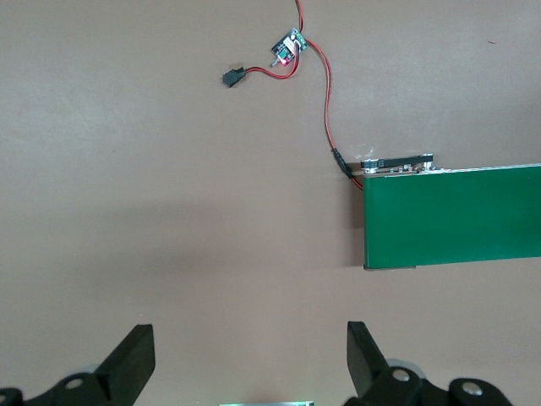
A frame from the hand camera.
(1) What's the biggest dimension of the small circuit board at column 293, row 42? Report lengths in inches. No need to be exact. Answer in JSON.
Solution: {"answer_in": 2}
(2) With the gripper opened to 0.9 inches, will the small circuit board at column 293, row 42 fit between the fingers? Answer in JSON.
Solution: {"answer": false}
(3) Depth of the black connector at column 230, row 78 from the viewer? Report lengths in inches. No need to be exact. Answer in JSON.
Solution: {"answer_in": 21}
